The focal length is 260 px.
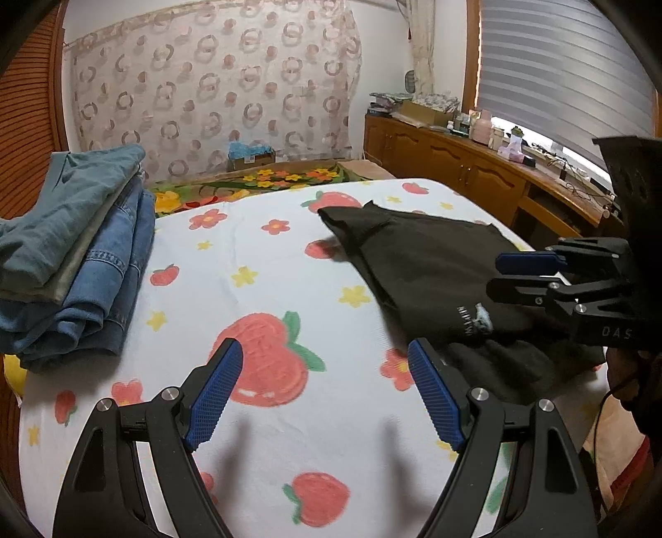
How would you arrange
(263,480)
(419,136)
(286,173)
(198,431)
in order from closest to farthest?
(198,431), (263,480), (286,173), (419,136)

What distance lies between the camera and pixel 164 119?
1274mm

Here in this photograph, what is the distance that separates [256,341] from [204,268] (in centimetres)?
10.8

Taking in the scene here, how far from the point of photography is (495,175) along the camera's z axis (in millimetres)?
1067

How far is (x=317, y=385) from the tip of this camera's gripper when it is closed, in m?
0.043

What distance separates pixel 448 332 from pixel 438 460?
90 millimetres

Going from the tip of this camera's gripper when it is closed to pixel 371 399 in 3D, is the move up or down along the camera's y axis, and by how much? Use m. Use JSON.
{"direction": "down", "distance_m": 0.041}

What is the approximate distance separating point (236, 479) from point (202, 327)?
120mm

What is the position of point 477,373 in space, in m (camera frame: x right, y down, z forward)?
(0.110, 0.067, 0.153)

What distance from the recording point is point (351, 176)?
1.182 metres

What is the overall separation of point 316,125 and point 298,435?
2.083 meters

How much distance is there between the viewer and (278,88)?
147.3 cm

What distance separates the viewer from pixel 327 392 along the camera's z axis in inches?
6.04

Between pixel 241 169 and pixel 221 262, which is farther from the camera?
pixel 241 169

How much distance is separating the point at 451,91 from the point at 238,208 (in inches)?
79.51

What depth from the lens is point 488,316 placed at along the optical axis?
0.166 metres

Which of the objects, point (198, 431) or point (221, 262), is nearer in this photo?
point (198, 431)

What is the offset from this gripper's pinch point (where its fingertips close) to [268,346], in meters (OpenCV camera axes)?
(-0.040, 0.013, 0.047)

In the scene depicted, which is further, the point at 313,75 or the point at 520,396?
the point at 313,75

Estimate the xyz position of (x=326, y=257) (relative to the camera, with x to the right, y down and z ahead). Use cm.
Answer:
(0.1, -2.3, 25.7)

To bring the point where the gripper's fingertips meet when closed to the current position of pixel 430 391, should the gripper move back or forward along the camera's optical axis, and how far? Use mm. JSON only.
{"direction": "back", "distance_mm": 44}

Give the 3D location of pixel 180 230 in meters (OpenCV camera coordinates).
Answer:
(-0.188, -0.064, 0.294)

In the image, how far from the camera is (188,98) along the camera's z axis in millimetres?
1254

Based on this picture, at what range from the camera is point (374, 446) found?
12.6 centimetres

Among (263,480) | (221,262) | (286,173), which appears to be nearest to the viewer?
(263,480)

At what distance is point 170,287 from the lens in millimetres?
217

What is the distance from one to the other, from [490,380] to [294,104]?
2034 millimetres
